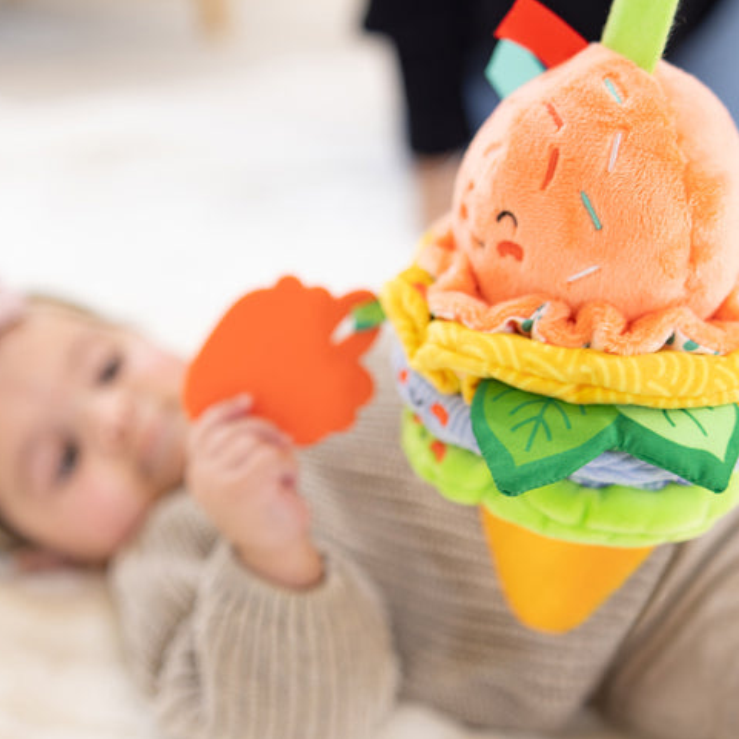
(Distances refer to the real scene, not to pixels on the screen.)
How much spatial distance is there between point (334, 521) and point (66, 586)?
24 centimetres

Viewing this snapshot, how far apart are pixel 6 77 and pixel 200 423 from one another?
1.72 meters

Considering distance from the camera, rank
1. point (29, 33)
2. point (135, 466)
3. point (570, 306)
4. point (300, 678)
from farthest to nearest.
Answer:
point (29, 33) → point (135, 466) → point (300, 678) → point (570, 306)

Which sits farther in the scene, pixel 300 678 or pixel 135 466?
pixel 135 466

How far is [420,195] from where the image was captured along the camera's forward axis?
1.24m

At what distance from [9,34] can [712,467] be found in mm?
2325

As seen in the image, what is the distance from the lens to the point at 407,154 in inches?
53.5

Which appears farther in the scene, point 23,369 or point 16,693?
point 23,369

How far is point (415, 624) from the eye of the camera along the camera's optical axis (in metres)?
0.68

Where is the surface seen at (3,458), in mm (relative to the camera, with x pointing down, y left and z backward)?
(67, 274, -804)

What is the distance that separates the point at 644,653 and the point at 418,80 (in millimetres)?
687

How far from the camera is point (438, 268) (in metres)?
0.41

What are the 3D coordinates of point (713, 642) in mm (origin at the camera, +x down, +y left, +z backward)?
(159, -200, -630)

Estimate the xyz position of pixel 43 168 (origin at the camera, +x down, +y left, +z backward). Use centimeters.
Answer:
(-26, 42, -142)

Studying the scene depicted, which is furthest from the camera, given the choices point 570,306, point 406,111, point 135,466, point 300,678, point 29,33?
point 29,33

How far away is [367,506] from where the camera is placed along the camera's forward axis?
694mm

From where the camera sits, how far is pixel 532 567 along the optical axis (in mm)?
434

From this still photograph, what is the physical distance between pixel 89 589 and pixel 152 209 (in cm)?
64

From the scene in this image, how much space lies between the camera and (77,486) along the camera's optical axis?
78 cm

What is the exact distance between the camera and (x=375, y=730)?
65cm

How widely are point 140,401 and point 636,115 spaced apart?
1.71ft

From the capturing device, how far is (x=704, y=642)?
2.08 feet

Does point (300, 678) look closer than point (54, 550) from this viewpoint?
Yes
